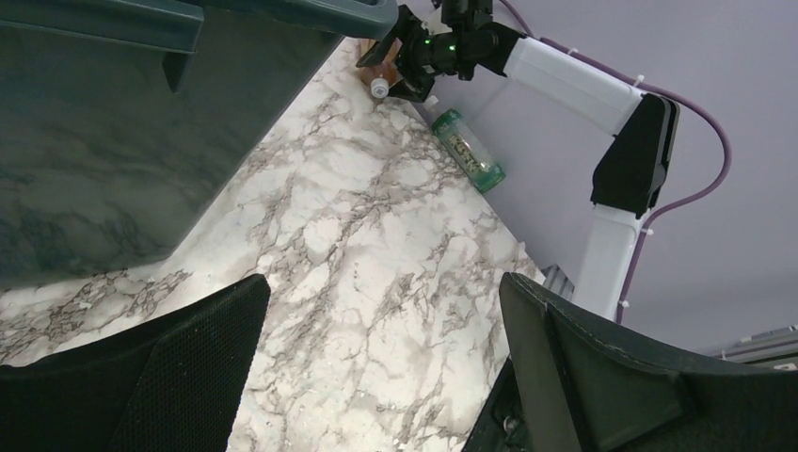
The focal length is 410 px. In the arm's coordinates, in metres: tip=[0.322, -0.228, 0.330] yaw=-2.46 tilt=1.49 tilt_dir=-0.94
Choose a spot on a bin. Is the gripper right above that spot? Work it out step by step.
Bin: at (151, 85)
Going straight down, the gripper lands at: (184, 416)
Error right in the picture: about -0.096 m
Error up in the picture: about 0.080 m
Picture right, in the arm's axes = (cos(yaw), sin(yaw)) = (cos(-2.46), sin(-2.46)) = (-0.777, -0.630)
Picture up, in the arm's axes = (-sin(yaw), cos(yaw)) = (0.630, -0.777)
Move = error right * picture right + error up * picture up = -0.096 * (-0.777, -0.630) + 0.080 * (0.630, -0.777) = (0.125, -0.002) m
Goal = tip + move = (0.322, -0.228) + (0.125, -0.002) = (0.447, -0.230) m
Length of the move = sqrt(0.125^2 + (-0.002)^2) = 0.125 m
Lined up (within 0.02 m)? 0.125 >= 0.02, so no
